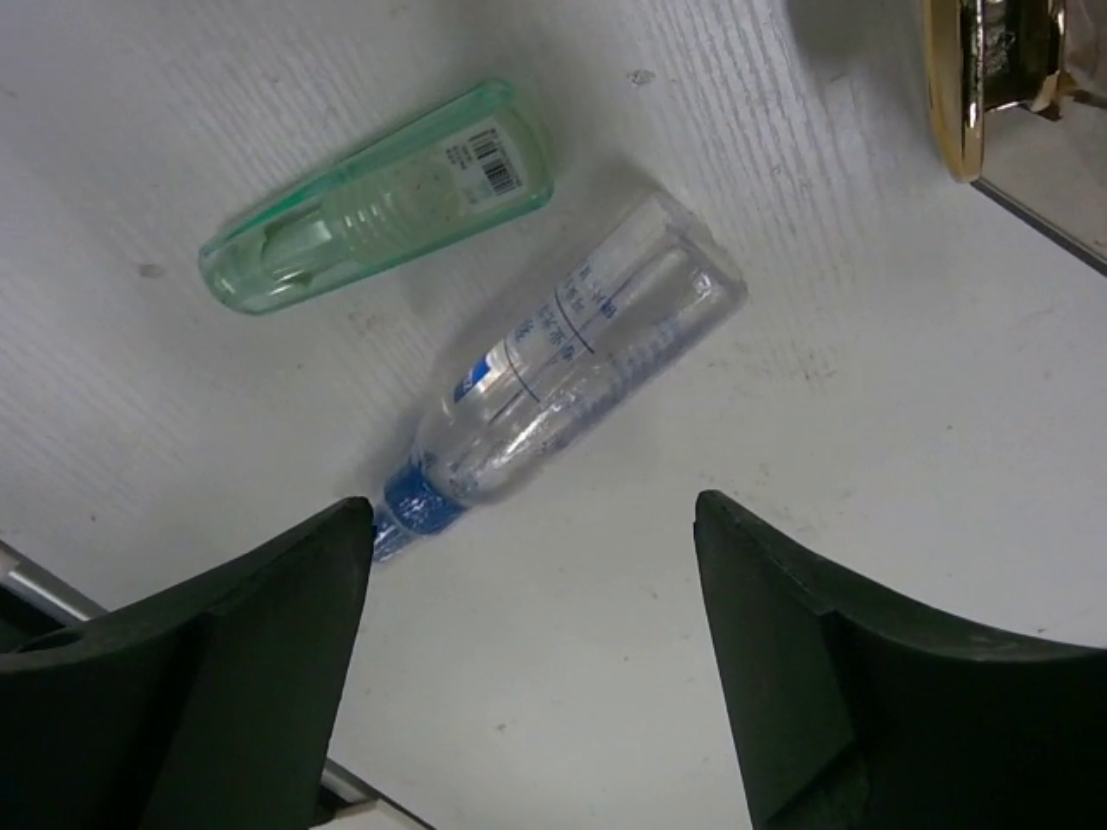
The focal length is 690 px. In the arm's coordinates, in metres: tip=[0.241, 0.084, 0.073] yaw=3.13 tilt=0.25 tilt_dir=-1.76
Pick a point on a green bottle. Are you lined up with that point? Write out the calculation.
Green bottle: at (459, 172)
Going straight down, the gripper lands at: (531, 449)
Error right in the image ≈ -0.013 m
Error up in the image ≈ 0.062 m
Image right, in the arm's axes = (cos(yaw), sin(yaw)) = (cos(3.13), sin(3.13)) = (-1.000, 0.012)
Image up, in the arm's axes = (-sin(yaw), cos(yaw)) = (-0.012, -1.000)
Move = error right × image right + error up × image up = -0.013 × (-1.000, 0.012) + 0.062 × (-0.012, -1.000) = (0.012, -0.062) m
Goal = tip + move = (0.241, 0.084) + (0.012, -0.062) = (0.253, 0.022) m
Distance to move = √(0.012² + (-0.062)²) = 0.063 m
Lined up (within 0.02 m)? 0.063 ≥ 0.02, so no
